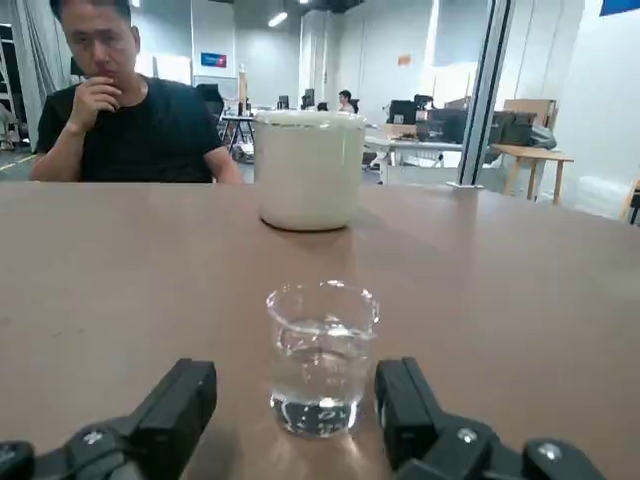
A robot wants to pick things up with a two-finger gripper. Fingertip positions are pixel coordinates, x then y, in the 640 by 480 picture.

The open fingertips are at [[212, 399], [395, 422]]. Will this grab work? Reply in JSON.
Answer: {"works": false, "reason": "slips"}

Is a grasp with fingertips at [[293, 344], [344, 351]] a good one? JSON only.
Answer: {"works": false, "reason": "misses"}

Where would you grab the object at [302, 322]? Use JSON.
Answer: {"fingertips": [[245, 343], [394, 354]]}

